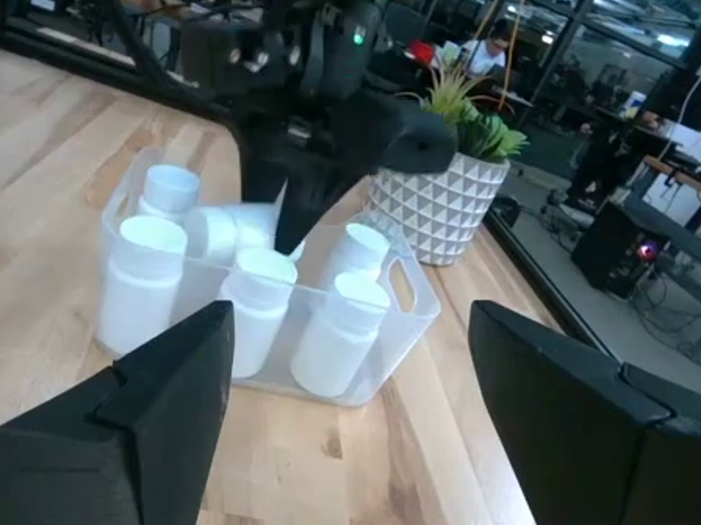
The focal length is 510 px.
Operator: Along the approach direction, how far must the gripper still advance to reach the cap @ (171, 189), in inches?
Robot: Roughly 8.8 in.
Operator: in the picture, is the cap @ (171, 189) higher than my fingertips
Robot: Yes.
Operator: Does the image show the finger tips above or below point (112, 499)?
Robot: Above.
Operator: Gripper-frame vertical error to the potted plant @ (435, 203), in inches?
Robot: Down 3.5 in.
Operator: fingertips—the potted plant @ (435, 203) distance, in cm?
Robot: Roughly 43.0 cm.
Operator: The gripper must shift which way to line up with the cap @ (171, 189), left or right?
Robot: Left.
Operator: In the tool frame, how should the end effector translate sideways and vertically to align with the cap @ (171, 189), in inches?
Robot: Left 4.1 in, down 1.1 in.
